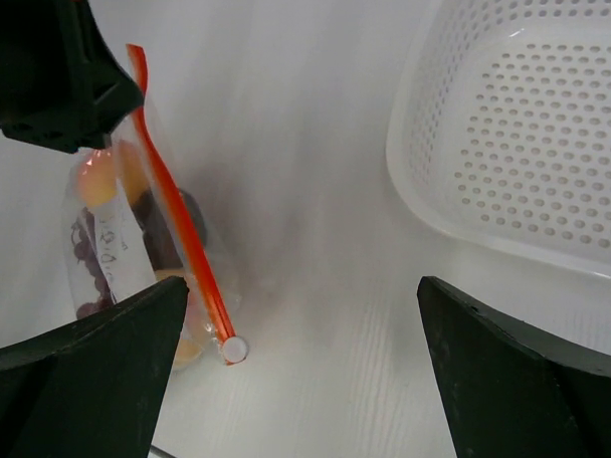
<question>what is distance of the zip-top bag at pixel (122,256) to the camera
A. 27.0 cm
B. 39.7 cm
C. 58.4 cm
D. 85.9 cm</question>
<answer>A. 27.0 cm</answer>
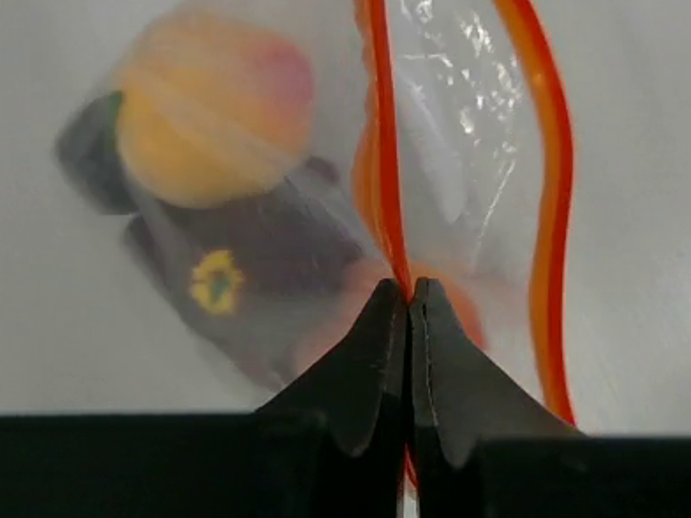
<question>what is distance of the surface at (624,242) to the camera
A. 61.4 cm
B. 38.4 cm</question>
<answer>B. 38.4 cm</answer>
